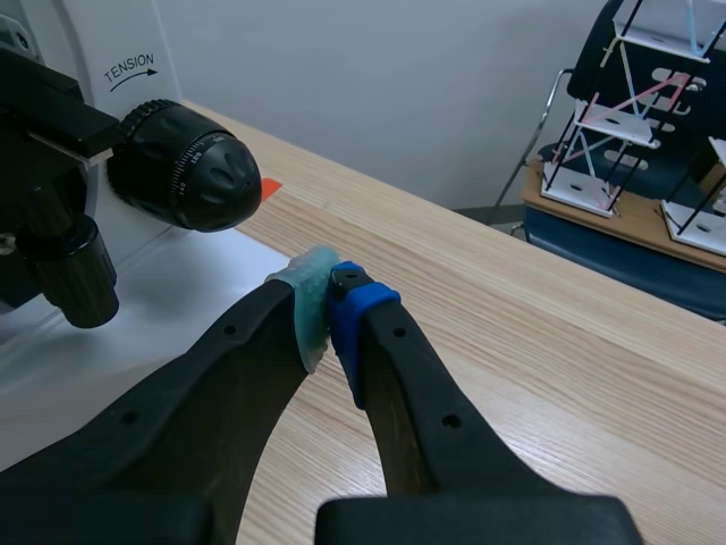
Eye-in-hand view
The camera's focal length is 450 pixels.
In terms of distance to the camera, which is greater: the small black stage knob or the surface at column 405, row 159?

The surface at column 405, row 159.

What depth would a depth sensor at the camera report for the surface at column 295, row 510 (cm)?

23.2 centimeters.

